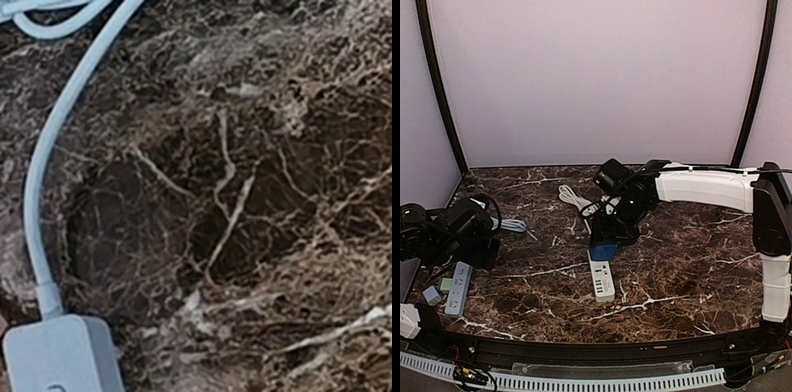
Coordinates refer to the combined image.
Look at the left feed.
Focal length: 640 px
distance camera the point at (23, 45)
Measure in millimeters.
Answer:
327 millimeters
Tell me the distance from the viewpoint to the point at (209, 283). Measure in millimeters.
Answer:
275 millimeters
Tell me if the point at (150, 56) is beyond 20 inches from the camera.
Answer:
Nope
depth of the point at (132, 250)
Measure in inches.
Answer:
11 inches
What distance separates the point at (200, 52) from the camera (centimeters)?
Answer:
29 centimeters
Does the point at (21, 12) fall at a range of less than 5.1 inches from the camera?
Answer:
Nope
